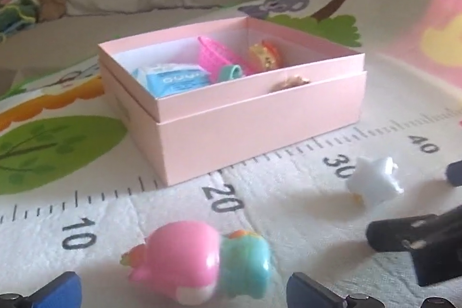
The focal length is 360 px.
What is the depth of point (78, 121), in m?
0.367
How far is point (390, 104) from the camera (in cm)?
33.8
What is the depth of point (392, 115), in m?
0.317
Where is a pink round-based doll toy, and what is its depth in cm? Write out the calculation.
Location: (185, 261)
Opposite edges: (196, 221), (196, 304)
Apparent span = 304 - 221 = 83 px
Real span ~ 3.9 cm
Depth = focal length * real span / apparent span = 360 * 3.9 / 83 = 16.9 cm
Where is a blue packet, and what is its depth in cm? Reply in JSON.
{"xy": [163, 80], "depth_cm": 30.9}
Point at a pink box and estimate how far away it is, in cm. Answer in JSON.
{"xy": [193, 133], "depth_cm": 24.1}
